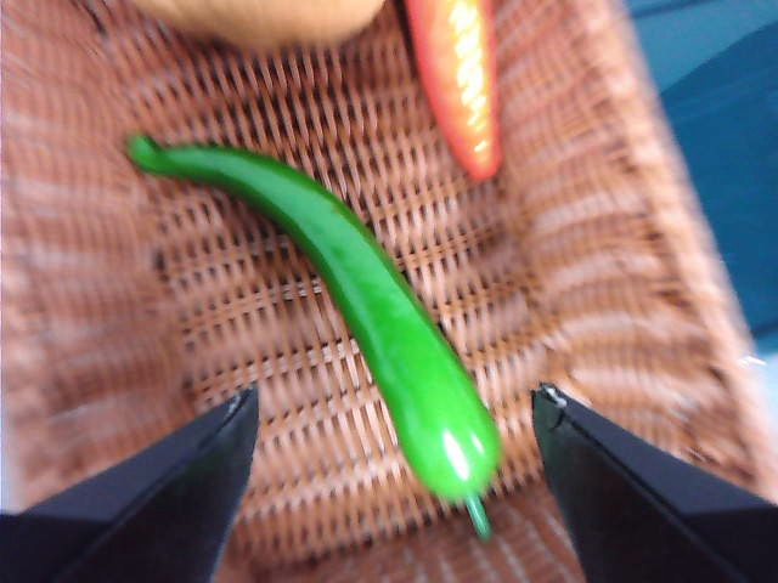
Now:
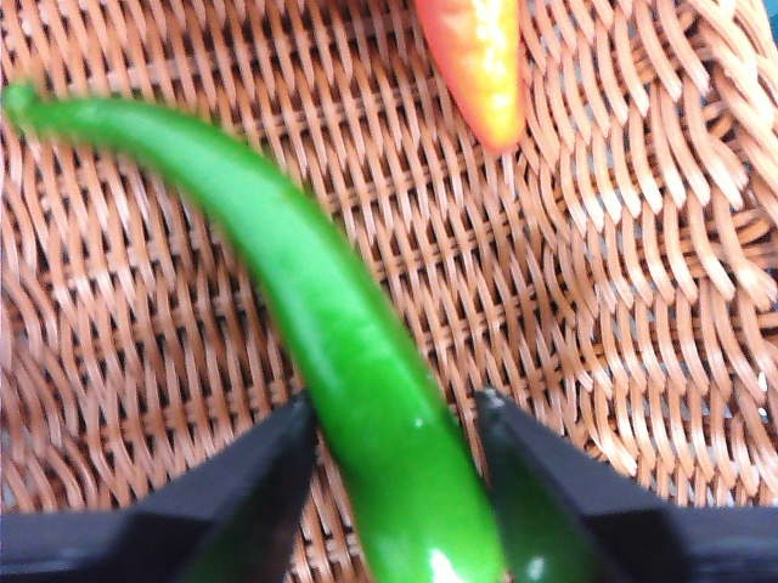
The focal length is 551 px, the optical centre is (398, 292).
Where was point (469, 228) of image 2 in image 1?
[463, 234]
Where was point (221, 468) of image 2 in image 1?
on the gripper
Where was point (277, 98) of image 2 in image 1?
[324, 143]
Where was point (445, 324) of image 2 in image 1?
[448, 303]
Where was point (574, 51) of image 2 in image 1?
[536, 110]
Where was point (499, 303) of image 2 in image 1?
[485, 287]
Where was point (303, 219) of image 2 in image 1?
[355, 226]
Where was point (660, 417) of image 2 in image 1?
[600, 361]
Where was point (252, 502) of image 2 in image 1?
on the gripper
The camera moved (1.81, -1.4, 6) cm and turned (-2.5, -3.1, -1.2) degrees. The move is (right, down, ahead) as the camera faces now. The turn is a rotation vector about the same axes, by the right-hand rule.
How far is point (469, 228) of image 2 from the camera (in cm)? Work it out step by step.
Match in image 1: (463, 234)
Lens distortion: small
With the camera's turn undone = (463, 234) rotated by (2.5, 3.1, 1.2) degrees = (495, 211)
Shift in x = 495 − 469 = 26 px
Pixels from centre = 495 − 398 = 97 px
Depth = (focal length × move right − pixels from centre × move ahead) ÷ shift = (551 × 1.81 − 97 × 6) ÷ 26 = (997.31 − 582) ÷ 26 = 415.31 ÷ 26 = 16.0 cm
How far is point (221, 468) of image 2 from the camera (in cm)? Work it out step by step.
Match in image 1: it moves with the camera, so can't triangulate
Depth ≈ 9.8 cm
